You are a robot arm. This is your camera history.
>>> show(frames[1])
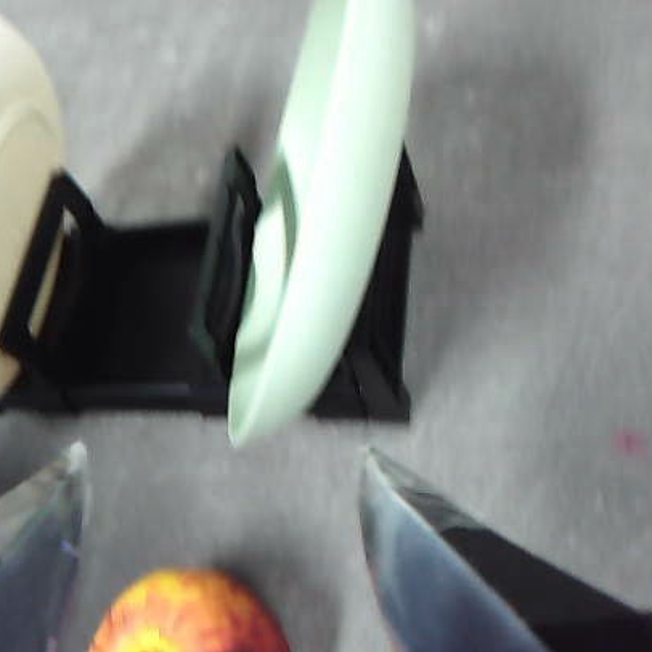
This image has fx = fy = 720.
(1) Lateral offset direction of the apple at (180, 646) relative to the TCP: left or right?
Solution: left
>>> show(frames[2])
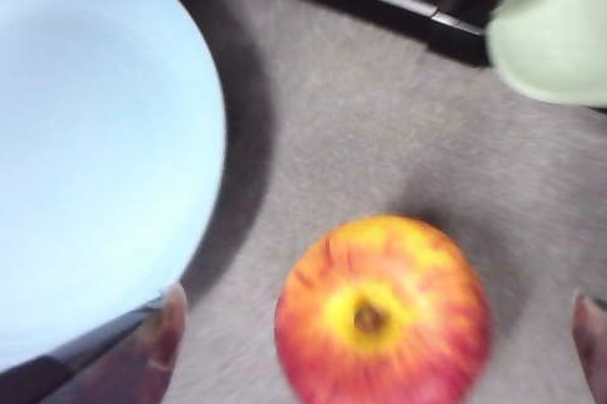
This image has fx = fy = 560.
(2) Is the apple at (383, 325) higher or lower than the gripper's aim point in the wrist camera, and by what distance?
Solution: down: 0.9 inches
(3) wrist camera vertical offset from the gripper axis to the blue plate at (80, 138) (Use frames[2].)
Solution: up: 0.3 inches
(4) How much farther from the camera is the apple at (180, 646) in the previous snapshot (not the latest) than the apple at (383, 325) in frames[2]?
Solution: 3.3 inches
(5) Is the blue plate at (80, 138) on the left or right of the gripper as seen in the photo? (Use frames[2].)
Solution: left
